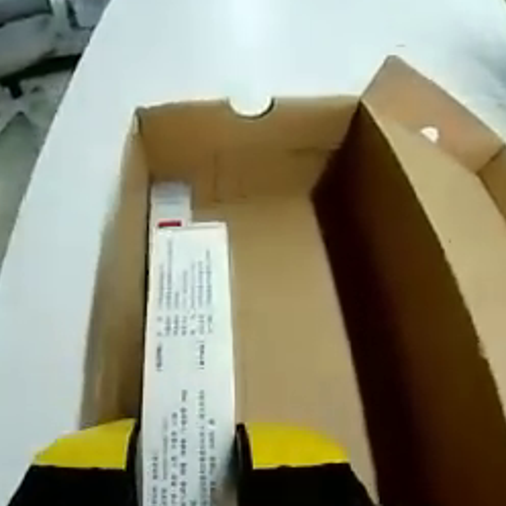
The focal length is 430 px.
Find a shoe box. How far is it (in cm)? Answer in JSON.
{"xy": [453, 305], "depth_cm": 16.3}
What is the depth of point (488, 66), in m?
0.494
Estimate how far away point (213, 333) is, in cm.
13.0
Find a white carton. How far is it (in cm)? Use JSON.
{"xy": [188, 386], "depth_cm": 11.9}
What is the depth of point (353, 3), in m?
0.657
